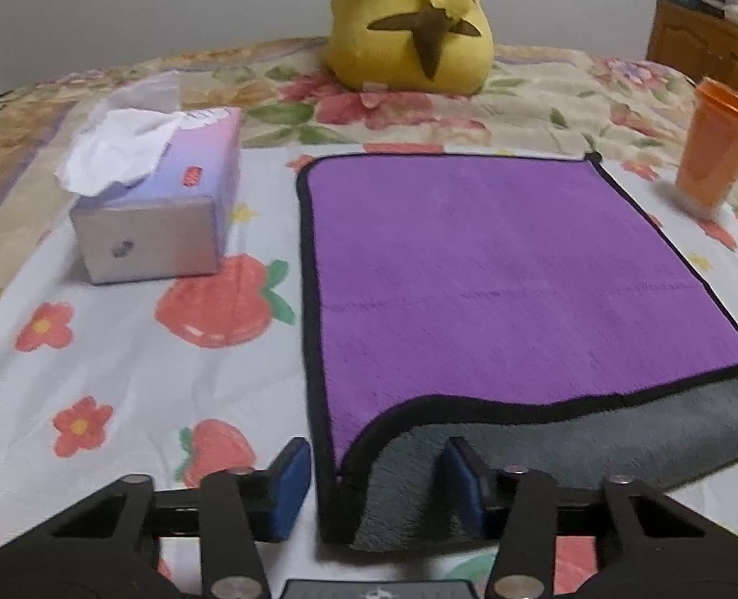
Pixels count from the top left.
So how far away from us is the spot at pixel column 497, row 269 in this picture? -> Roughly 29.2 centimetres.
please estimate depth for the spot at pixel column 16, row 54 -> I'd estimate 117.5 centimetres.
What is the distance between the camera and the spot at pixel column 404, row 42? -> I'd estimate 54.6 centimetres.
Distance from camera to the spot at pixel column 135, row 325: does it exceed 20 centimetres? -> yes
